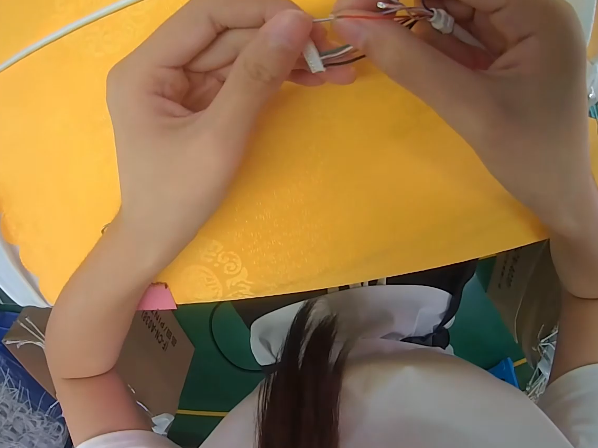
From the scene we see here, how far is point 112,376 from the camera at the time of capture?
0.221m

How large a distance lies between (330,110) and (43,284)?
275 millimetres

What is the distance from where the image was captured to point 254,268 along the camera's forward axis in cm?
20.7

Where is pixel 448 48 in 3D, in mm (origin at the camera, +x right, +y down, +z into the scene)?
(54, -59, 91)

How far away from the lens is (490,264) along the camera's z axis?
3.695 ft

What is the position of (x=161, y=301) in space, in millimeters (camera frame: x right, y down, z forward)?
(-101, 59, 220)

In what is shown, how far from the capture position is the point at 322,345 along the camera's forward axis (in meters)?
0.230

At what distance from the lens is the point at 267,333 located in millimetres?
360

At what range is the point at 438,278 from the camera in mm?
344

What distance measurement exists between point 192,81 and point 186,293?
161 mm

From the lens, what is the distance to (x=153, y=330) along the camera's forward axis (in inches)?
40.62

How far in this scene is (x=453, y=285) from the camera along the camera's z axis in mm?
354

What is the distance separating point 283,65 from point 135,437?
0.826 ft

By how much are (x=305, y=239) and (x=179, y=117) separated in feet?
0.387

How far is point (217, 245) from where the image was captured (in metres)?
0.199

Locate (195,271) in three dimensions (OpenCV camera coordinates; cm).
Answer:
(-7.0, 3.3, 21.0)
